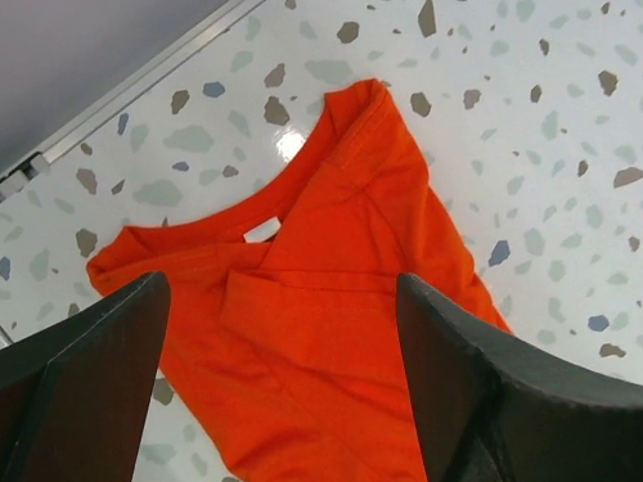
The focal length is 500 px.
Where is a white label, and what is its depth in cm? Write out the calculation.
Position in the image: (266, 229)
Opposite edges: (247, 241), (279, 222)
Size in the image = √((279 - 247)² + (241 - 222)²) = 37 px
True size ≈ 2.5 cm
Distance = focal length · true size / size in the image = 500 · 2.5 / 37 = 33.8 cm
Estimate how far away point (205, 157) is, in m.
0.36
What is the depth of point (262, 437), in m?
0.34
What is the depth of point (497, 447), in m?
0.07
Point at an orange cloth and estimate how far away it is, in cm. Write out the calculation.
Position in the image: (280, 352)
Opposite edges: (199, 418), (461, 244)
Size in the image = √((461 - 199)² + (418 - 244)²) = 315 px
True size ≈ 21.5 cm
Distance = focal length · true size / size in the image = 500 · 21.5 / 315 = 34.1 cm
